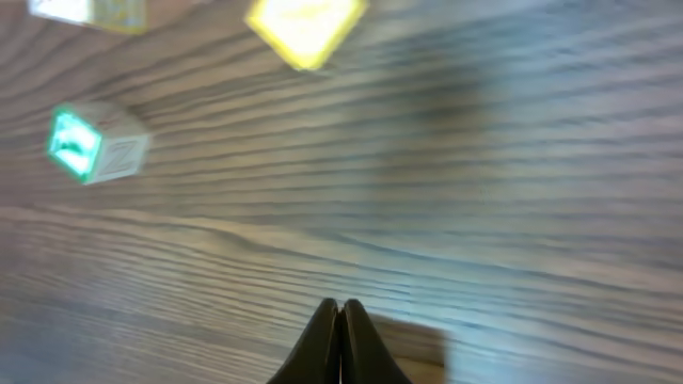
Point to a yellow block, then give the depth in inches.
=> (306, 29), 5 inches
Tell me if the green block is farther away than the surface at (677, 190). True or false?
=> True
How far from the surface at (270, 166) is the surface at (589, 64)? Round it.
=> About 5 inches.
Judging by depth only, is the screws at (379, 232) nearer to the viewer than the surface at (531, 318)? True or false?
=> I'd need a view that shows the screws, and this one doesn't.
